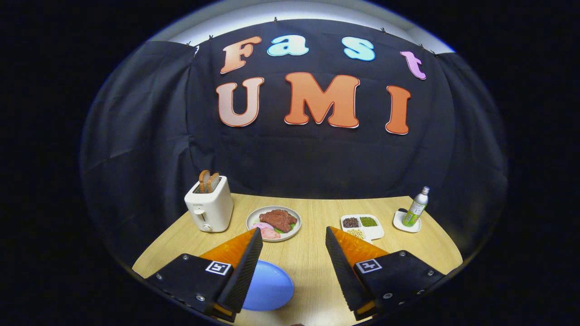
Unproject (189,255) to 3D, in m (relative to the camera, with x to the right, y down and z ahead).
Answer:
(-0.072, 0.068, 0.064)

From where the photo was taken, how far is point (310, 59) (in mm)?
523

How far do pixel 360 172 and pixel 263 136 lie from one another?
1.732 feet

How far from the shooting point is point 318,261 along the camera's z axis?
0.331 m

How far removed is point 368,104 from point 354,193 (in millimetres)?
525

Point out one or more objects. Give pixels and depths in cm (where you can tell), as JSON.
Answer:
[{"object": "white divided tray", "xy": [376, 233], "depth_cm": 40.1}, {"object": "white toaster", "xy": [210, 207], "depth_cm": 38.0}, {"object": "round grey plate", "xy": [252, 216], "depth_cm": 52.0}, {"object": "pale wooden worktop", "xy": [312, 262], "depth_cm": 32.9}, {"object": "blue plate", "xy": [267, 286]}, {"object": "small white dish", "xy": [401, 225], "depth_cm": 41.8}]

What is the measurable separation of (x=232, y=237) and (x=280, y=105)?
65.7 cm

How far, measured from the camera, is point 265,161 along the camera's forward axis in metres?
0.759

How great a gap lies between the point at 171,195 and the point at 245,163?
55.0 centimetres

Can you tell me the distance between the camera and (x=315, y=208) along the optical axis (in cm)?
60.8

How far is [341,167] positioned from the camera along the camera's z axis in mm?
701

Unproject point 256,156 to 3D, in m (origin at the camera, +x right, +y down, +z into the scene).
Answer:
(-0.196, -0.075, 0.758)

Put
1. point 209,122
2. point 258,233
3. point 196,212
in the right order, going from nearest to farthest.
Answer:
point 258,233, point 196,212, point 209,122

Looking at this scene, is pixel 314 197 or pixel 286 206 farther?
pixel 314 197

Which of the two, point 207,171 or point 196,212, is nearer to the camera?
point 196,212

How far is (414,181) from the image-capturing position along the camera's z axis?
0.665 meters

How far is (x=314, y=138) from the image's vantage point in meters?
0.671

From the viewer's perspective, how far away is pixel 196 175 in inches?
32.30
